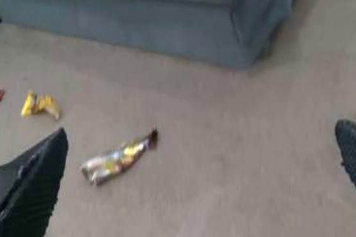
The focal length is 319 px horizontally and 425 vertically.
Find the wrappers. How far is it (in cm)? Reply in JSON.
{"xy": [117, 156], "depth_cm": 82.1}
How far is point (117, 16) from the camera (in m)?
1.166
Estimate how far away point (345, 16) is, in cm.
102.9
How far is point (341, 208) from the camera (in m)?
0.614
